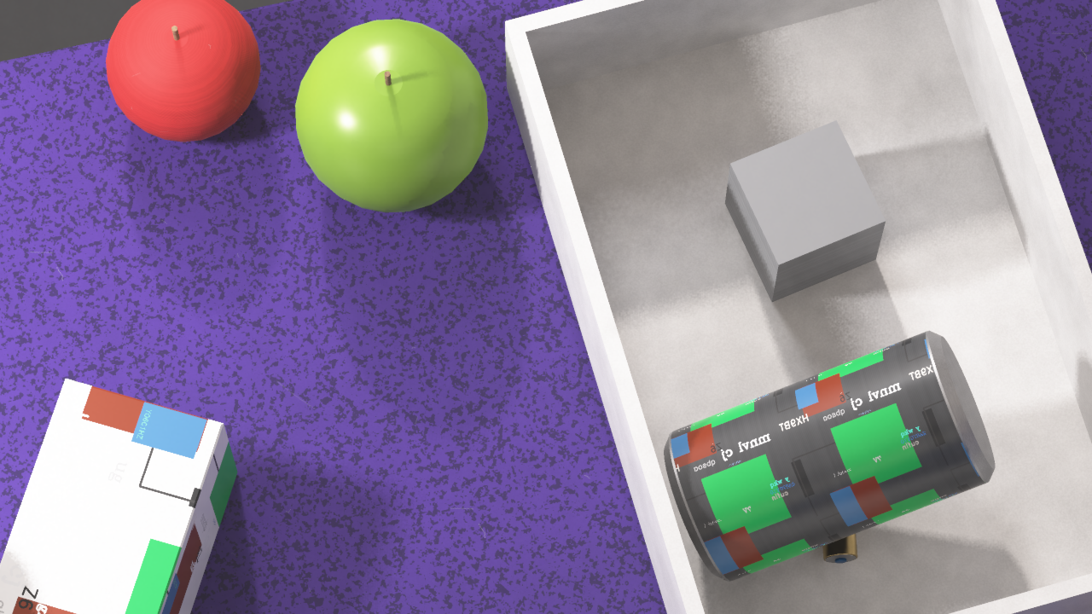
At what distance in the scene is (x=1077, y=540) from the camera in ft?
5.152

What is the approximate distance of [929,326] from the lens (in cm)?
160.0

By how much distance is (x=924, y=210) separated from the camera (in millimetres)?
1617

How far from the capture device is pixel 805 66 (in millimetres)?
1638

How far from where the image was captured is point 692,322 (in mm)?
1601

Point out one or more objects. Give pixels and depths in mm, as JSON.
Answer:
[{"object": "can", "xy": [828, 456], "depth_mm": 1498}]

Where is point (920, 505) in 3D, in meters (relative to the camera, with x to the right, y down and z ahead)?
(0.151, 0.080, 1.515)

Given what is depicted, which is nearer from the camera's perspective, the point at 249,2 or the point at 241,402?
the point at 241,402

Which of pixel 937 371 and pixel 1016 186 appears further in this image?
pixel 1016 186

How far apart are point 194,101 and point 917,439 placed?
340mm

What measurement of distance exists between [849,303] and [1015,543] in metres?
0.126

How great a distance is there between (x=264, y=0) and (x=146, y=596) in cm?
117.3

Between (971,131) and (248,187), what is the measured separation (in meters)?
0.314

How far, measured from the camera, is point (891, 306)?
5.259 feet

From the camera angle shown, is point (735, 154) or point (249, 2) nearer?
point (735, 154)

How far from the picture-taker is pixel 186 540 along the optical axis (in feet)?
4.932

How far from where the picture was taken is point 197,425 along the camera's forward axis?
1.513 m

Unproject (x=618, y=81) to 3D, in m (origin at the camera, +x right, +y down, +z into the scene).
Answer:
(0.031, -0.098, 1.636)
